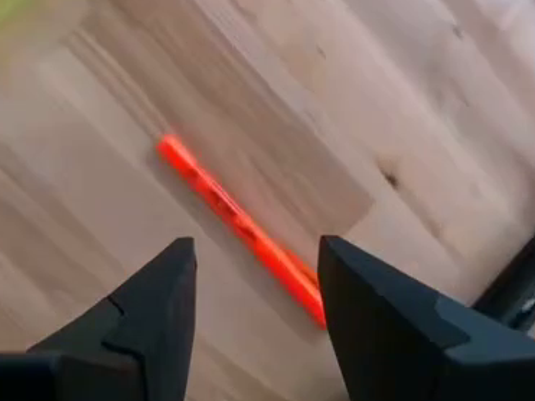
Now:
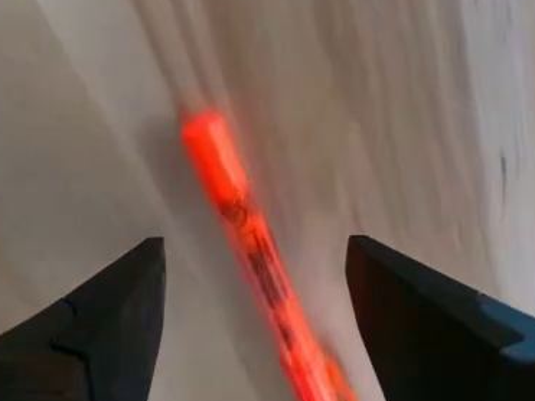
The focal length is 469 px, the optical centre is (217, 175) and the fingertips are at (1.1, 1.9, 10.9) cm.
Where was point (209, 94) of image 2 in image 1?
[164, 130]
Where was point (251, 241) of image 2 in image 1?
[206, 187]
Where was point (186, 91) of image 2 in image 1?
[154, 133]
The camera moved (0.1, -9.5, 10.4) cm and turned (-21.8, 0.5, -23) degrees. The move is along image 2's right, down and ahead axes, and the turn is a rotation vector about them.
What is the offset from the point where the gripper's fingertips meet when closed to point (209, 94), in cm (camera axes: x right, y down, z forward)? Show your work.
Match in image 1: (164, 130)
Lens distortion: small
Without the rotation = (164, 130) rotated by (21.8, -0.5, 23) degrees = (216, -83)
Parallax in y = -83 - 94 = -177 px
Pixels from centre = -83 - 175 = -258 px
Depth = (focal length * move down - pixels from centre * move ahead) / parallax = (469 * (-9.5) - (-258) * 10.4) / (-177) = (-4455.5 - (-2683.2)) / (-177) = -1772.3 / (-177) = 10.0 cm
Right of the camera = (x - centre x) * depth / focal length = (209 - 217) * 10.0 / 469 = -0.2 cm
Down from the camera = (y - centre y) * depth / focal length = (94 - 175) * 10.0 / 469 = -1.7 cm
From the fingertips = (right, down, depth) - fingertips = (-0.2, -1.7, 10.0) - (1.1, 1.9, 10.9) = (-1.3, -3.6, -0.9) cm
Between the fingers? no
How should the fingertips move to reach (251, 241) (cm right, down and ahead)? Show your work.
Match in image 1: (206, 187)
Lens distortion: small
Without the rotation = (206, 187) rotated by (21.8, -0.5, 23) degrees = (234, 0)
Parallax in y = 0 - 241 = -241 px
Pixels from centre = 0 - 175 = -175 px
Depth = (focal length * move down - pixels from centre * move ahead) / parallax = (469 * (-9.5) - (-175) * 10.4) / (-241) = (-4455.5 - (-1820)) / (-241) = -2635.5 / (-241) = 10.9 cm
Right of the camera = (x - centre x) * depth / focal length = (251 - 217) * 10.9 / 469 = 0.8 cm
Down from the camera = (y - centre y) * depth / focal length = (241 - 175) * 10.9 / 469 = 1.5 cm
From the fingertips = (right, down, depth) - fingertips = (0.8, 1.5, 10.9) - (1.1, 1.9, 10.9) = (-0.3, -0.4, 0.0) cm
Between the fingers? yes
